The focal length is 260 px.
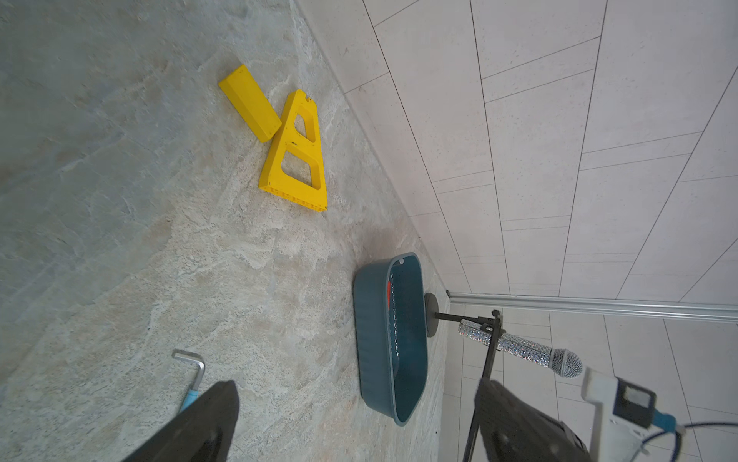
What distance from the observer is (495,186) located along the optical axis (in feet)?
1.718

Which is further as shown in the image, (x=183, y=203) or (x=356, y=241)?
(x=356, y=241)

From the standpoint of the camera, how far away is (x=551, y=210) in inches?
21.13

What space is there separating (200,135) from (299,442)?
31.5 cm

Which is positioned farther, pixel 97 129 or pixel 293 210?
pixel 293 210

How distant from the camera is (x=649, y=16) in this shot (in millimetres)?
280

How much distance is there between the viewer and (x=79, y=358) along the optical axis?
0.153 metres

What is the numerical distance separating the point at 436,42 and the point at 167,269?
399 millimetres

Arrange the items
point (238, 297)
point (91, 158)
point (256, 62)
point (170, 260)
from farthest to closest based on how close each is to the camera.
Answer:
point (256, 62)
point (238, 297)
point (170, 260)
point (91, 158)

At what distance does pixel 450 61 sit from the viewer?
1.187 feet

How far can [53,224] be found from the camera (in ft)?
0.482

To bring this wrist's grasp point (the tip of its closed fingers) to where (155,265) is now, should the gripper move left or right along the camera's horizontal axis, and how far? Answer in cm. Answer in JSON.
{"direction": "left", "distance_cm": 14.8}

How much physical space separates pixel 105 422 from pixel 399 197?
529 mm

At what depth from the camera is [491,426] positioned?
82 millimetres

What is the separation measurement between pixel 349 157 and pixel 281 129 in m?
0.152

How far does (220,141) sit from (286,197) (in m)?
0.082

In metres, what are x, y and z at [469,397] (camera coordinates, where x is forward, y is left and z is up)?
(0.788, -0.340, -0.443)

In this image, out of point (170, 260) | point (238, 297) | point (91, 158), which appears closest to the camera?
point (91, 158)

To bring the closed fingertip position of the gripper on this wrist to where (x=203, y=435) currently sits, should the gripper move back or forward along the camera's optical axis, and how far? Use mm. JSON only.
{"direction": "back", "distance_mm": 22}

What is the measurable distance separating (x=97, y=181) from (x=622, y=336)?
1088 millimetres

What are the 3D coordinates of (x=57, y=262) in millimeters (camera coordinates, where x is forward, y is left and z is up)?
(148, 173, -10)

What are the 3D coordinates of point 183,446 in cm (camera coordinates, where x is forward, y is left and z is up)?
(6.6, 4.5, -4.8)

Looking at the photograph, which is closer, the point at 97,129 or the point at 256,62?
the point at 97,129

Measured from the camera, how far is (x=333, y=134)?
0.380 meters

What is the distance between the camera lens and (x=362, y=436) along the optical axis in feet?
1.335

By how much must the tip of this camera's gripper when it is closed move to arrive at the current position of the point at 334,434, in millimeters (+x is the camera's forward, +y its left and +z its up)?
(254, 32, -192)

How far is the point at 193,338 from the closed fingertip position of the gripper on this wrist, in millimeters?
173
